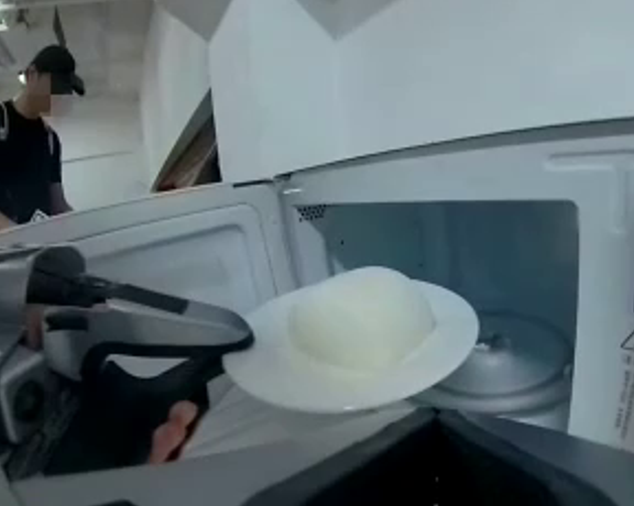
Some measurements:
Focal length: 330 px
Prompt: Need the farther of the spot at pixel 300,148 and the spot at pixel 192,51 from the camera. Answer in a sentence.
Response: Of the spot at pixel 300,148 and the spot at pixel 192,51, the more remote from the camera is the spot at pixel 192,51.

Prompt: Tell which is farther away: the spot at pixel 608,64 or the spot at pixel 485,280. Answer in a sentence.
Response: Measured from the camera, the farther of the spot at pixel 608,64 and the spot at pixel 485,280 is the spot at pixel 485,280.

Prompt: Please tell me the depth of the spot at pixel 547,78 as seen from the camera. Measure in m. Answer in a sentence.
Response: The distance between the lens and the spot at pixel 547,78 is 0.310 m.

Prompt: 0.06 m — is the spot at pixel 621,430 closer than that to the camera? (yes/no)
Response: no

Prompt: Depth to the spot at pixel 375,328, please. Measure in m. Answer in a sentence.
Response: The z-distance from the camera to the spot at pixel 375,328 is 0.165 m.

